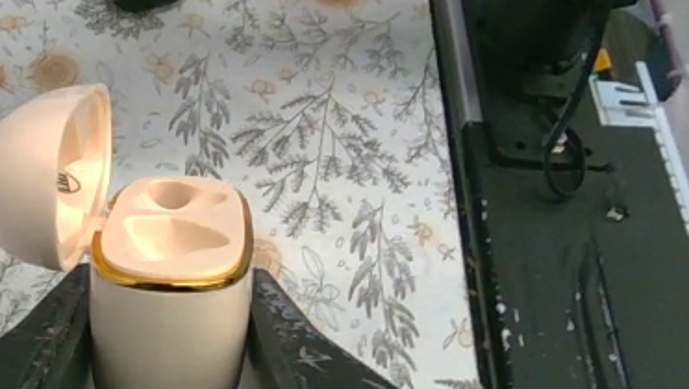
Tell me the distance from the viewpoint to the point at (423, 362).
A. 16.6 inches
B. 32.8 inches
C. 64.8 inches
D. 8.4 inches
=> A
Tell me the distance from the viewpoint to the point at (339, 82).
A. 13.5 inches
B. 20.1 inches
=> B
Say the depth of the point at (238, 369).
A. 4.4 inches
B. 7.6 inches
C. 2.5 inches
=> A
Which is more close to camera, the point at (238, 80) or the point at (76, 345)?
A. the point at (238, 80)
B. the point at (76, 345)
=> B
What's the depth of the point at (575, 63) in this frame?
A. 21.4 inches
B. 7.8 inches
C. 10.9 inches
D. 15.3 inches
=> A
